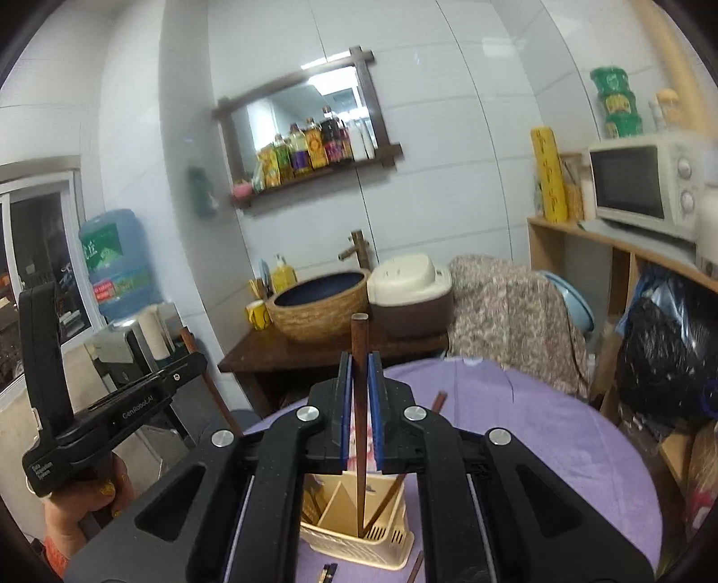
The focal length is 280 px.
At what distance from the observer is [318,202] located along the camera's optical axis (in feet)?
3.67

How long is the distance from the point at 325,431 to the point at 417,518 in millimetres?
340

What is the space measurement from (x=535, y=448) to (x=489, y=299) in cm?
45.7

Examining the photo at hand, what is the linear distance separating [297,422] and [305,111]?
124.5 cm

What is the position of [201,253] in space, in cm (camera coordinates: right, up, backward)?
(-59.3, 13.8, -90.9)

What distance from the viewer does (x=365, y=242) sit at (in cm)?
109.4

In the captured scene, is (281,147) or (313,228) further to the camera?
(313,228)

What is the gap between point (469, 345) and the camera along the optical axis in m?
0.72

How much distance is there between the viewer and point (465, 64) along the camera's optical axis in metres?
0.83

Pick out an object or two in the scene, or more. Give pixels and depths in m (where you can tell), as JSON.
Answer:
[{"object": "loose chopstick", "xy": [415, 567]}, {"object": "purple tablecloth", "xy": [560, 448], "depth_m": 0.279}, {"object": "cream utensil caddy", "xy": [341, 546]}]

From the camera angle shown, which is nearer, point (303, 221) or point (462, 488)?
point (462, 488)

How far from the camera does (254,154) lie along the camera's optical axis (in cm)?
108.4

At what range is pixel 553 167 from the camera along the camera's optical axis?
2.437ft

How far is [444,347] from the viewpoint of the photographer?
0.73 m

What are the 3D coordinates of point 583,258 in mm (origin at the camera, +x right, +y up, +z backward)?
(938, 135, -866)

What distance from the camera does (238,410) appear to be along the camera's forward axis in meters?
1.00

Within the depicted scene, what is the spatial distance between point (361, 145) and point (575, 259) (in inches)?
40.46

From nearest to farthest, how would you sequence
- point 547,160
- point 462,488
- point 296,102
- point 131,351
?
point 462,488, point 131,351, point 547,160, point 296,102
